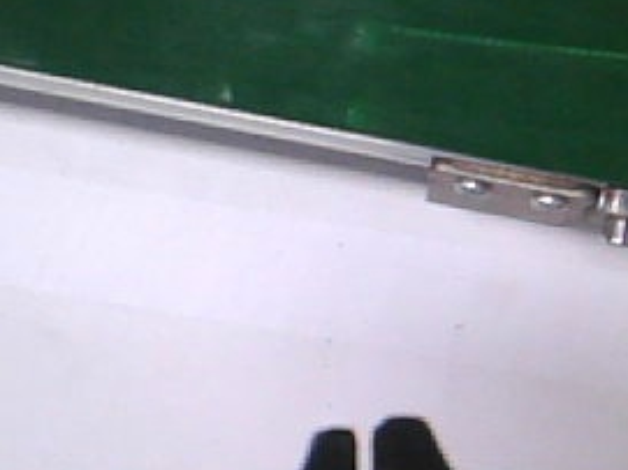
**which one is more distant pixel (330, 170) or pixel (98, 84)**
Looking at pixel (330, 170) and pixel (98, 84), the one further back is pixel (330, 170).

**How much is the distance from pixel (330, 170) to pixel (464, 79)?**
As the crow flies, pixel (330, 170) to pixel (464, 79) is 7.8 centimeters.

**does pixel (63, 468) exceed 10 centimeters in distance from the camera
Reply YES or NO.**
YES

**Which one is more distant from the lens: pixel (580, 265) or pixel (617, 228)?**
Comparing pixel (580, 265) with pixel (617, 228), the object at greater depth is pixel (580, 265).

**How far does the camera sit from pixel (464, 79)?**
From the lens, pixel (464, 79) is about 22.0 centimeters away.

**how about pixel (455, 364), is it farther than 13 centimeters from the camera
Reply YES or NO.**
YES

